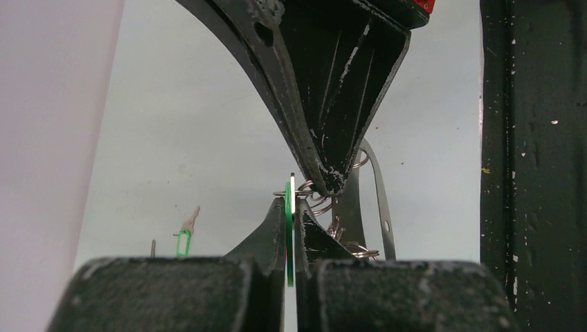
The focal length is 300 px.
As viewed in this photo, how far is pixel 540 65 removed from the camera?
0.924ft

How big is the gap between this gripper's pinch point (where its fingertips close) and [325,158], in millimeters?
31

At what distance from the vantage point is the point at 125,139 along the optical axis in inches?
22.98

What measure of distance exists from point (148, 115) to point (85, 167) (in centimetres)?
19.7

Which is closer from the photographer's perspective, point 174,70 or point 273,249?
point 273,249

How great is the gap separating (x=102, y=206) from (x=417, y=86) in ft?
1.961

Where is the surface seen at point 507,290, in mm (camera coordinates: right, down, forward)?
(196, 115, 272)

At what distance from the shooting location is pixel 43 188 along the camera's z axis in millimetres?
556

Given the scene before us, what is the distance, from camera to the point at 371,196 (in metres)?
0.340

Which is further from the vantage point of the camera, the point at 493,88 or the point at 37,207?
the point at 37,207

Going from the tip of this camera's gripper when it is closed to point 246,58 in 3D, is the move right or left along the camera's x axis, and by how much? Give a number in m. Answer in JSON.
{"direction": "left", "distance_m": 0.019}

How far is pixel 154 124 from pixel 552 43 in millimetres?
573

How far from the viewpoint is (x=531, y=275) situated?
0.850 ft

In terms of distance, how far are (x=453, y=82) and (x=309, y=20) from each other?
265 mm

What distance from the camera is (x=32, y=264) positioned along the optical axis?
0.543 m

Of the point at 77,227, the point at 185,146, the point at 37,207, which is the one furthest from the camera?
the point at 77,227

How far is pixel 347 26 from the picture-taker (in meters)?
0.121

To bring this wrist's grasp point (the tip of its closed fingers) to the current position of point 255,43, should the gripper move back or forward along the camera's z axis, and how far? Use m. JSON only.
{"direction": "back", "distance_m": 0.040}

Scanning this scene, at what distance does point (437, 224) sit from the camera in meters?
0.304

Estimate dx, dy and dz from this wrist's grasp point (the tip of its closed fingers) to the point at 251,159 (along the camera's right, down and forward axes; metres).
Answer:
(-0.062, -0.029, 0.281)

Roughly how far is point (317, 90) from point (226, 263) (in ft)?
0.337

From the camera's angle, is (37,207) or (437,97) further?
(37,207)

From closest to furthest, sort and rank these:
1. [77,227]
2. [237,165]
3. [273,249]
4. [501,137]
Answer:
[273,249] < [501,137] < [237,165] < [77,227]

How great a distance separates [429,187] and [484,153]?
6.3 centimetres

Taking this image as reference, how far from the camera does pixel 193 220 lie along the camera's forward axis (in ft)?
1.512

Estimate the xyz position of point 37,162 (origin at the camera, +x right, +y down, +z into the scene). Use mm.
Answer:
(-480, -8, 548)

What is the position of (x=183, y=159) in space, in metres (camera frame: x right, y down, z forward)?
(-0.187, -0.012, 0.497)
